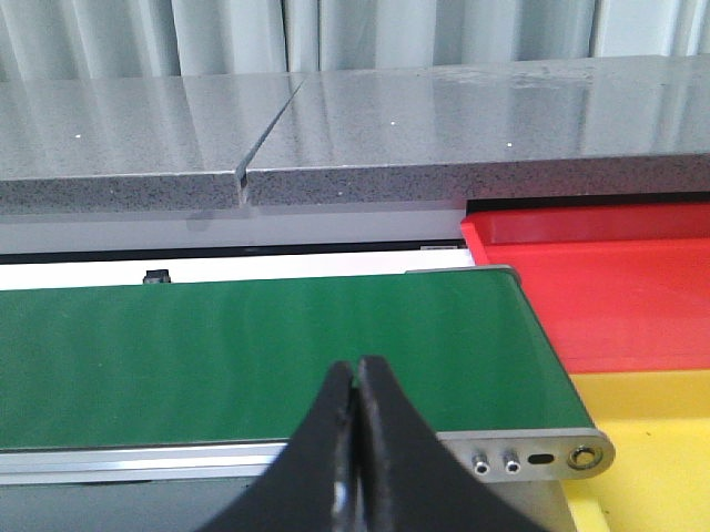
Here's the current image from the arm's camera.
| estimated depth of the point at (414, 466) | 2.9 inches |
| the point at (541, 514) depth (from camera) | 10.6 inches |
| nearer item, the point at (536, 261) vs the point at (315, 287) | The point at (315, 287) |
